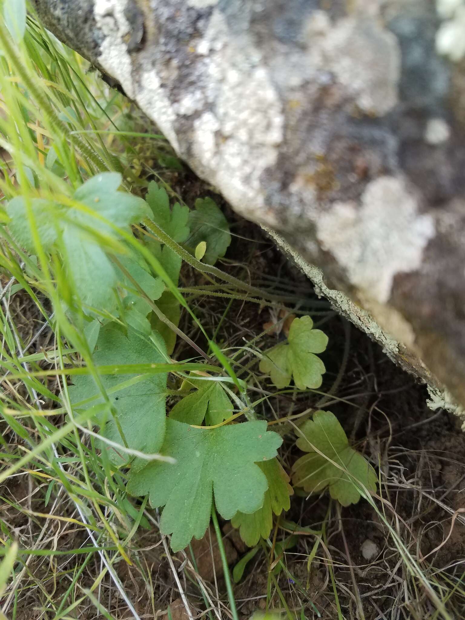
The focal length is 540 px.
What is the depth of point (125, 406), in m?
0.17
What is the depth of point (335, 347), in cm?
21.5
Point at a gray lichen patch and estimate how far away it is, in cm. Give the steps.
Location: (377, 236)
Opposite edges: (350, 281), (407, 185)
Apparent span = √((407 − 350)² + (281 − 185)²) = 112 px
Real span ≈ 2.3 cm
Distance from the camera = focal length × real span / apparent span = 540 × 2.3 / 112 = 11.1 cm
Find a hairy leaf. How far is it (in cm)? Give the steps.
Location: (206, 476)
Opposite edges: (153, 506), (276, 434)
Apparent span = √((276 − 153)² + (506 − 434)²) = 143 px
Real span ≈ 4.5 cm
Distance from the camera = focal length × real span / apparent span = 540 × 4.5 / 143 = 17.0 cm
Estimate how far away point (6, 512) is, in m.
0.20
